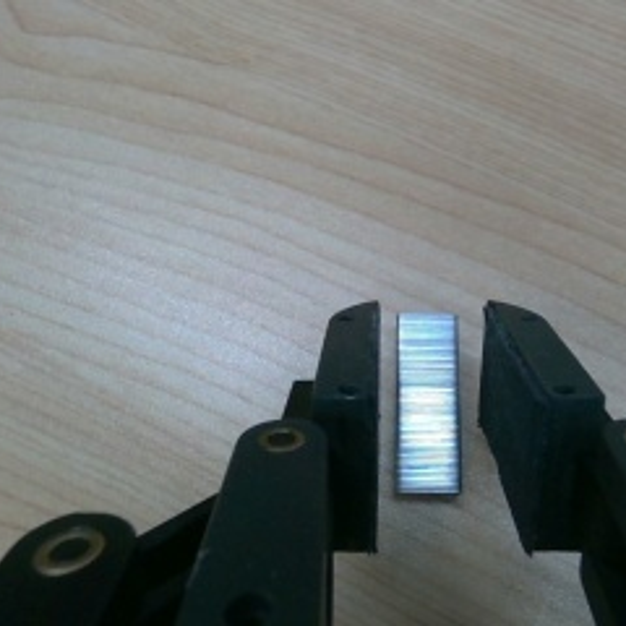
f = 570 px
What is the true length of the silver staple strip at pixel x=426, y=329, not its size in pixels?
approximately 0.031 metres
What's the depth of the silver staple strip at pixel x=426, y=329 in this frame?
approximately 0.099 metres
